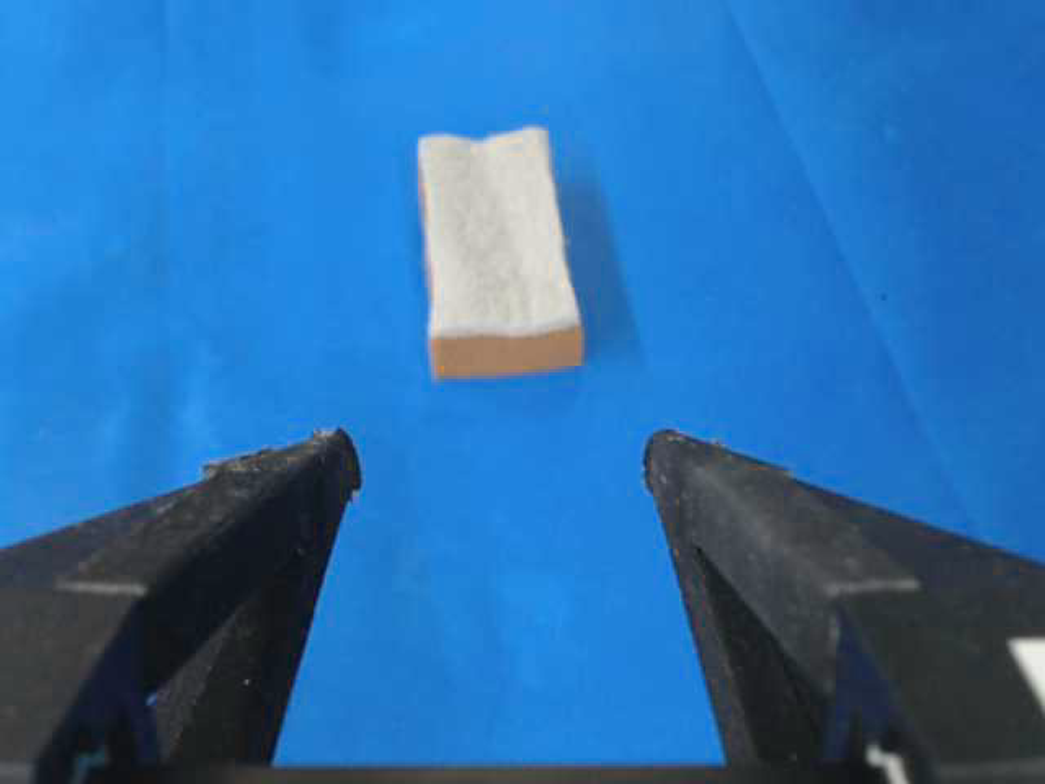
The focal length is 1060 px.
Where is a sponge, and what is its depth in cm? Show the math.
Position in the image: (502, 302)
Opposite edges: (427, 259), (563, 247)
Apparent size = √((563 − 427)² + (259 − 247)²) = 137 px
True size ≈ 5.3 cm
Distance = focal length × true size ÷ apparent size = 1060 × 5.3 ÷ 137 = 41.0 cm
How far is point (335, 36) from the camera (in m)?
0.523
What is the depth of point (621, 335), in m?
0.410
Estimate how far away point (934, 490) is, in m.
0.367
